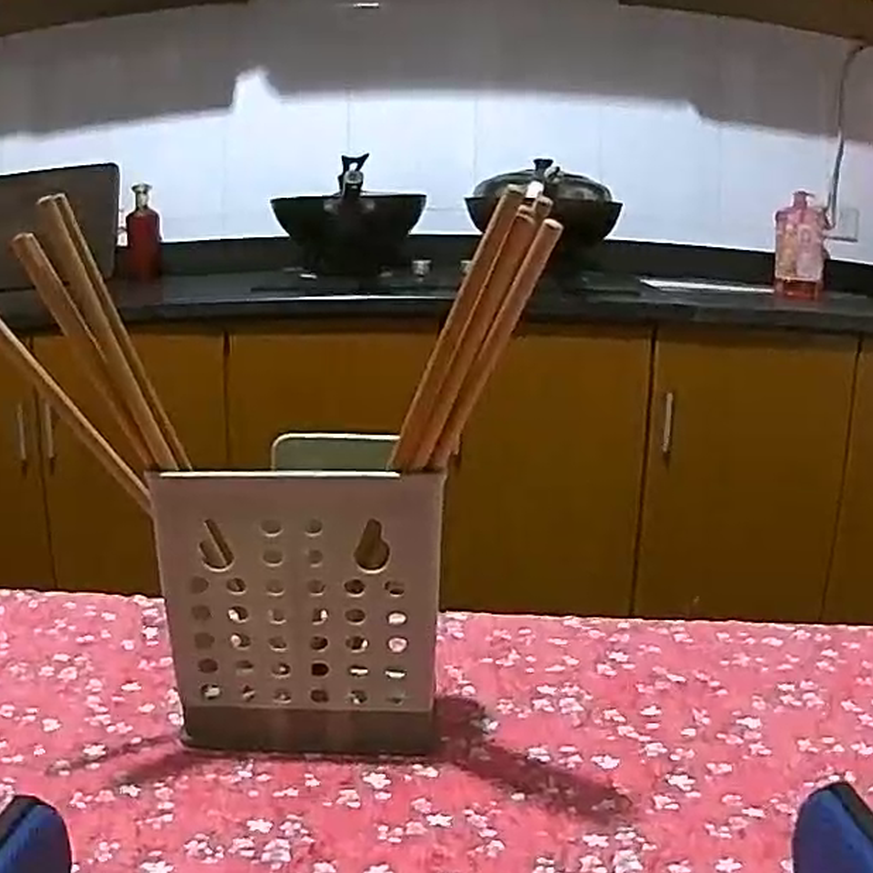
The beige perforated utensil holder at 297,582 measures 12.8 cm across.
The 3D distance between the beige perforated utensil holder at 297,582 and the wooden stick at 533,257 comes to 17.7 cm.
Between the wooden stick at 533,257 and the beige perforated utensil holder at 297,582, the one closer to the camera is the wooden stick.
